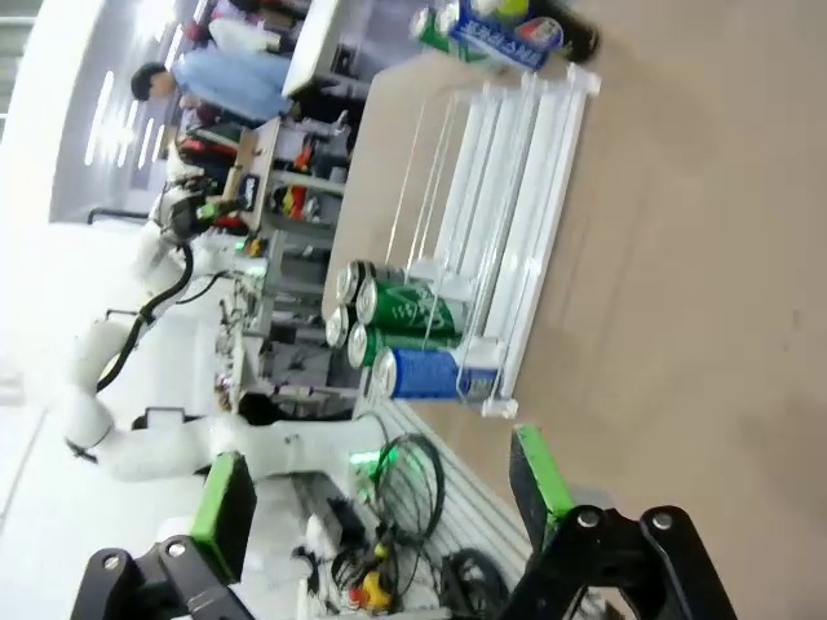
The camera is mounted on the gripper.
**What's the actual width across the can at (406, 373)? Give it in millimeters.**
Something like 50mm.

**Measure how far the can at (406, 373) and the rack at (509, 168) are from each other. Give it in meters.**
I'd say 0.278m.

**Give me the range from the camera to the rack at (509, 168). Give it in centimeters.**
53.8cm from the camera.

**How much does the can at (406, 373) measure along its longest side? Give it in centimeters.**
13.1cm end to end.

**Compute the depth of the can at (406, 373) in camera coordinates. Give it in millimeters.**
About 449mm.

